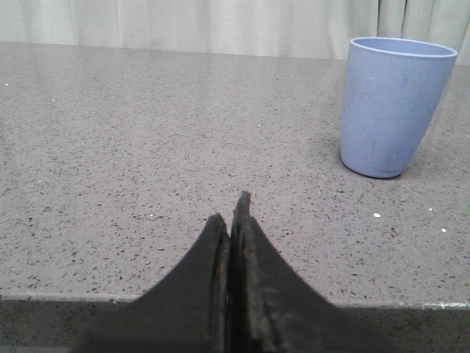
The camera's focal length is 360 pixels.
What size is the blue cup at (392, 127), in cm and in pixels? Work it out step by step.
Real span ≈ 12.1 cm
Edge pixels: (385, 177), (405, 39)
Span in the image = √((405 - 385)² + (177 - 39)²) = 139 px
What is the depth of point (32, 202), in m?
0.254
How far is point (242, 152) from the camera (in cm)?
34.3
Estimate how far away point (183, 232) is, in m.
0.233
